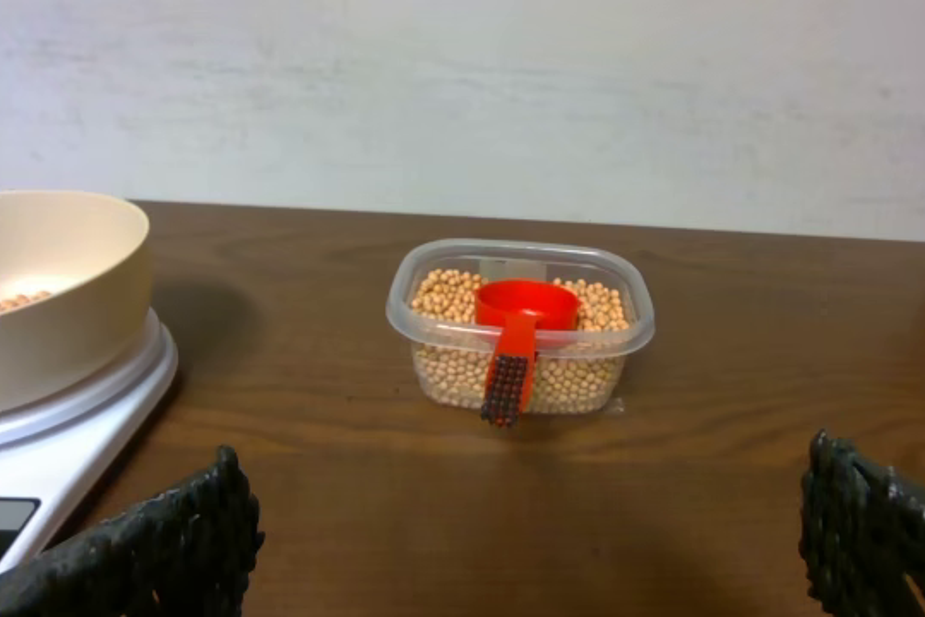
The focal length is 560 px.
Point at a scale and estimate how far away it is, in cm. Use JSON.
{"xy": [48, 444], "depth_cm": 28.0}
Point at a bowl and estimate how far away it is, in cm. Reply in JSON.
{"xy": [60, 239], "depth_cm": 34.8}
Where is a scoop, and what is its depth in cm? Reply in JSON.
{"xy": [509, 305], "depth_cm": 35.2}
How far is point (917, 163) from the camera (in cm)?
60.8
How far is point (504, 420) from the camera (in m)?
0.24
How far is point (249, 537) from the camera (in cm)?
9.7
